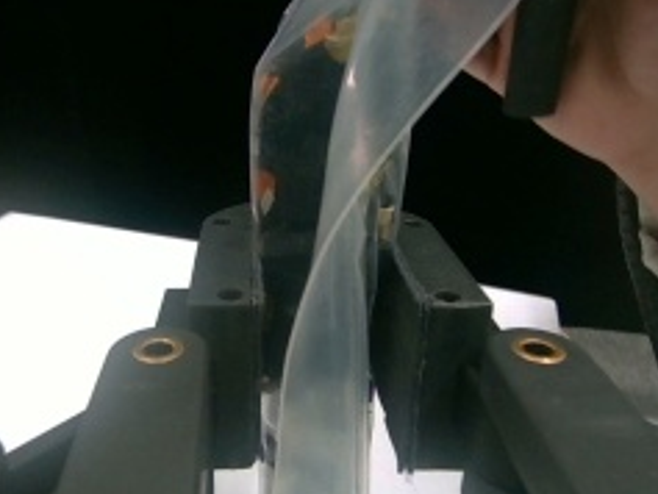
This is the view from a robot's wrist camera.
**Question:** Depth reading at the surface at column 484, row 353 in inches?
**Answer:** 3.1 in

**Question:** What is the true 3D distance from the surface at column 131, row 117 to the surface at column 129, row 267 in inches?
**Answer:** 31.5 in

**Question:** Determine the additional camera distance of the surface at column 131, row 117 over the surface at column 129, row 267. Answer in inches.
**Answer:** 28.0 in

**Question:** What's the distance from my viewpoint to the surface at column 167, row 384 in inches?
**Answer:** 2.7 in

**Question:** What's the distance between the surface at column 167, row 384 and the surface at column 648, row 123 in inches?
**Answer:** 10.4 in

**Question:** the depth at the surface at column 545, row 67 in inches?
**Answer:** 10.7 in

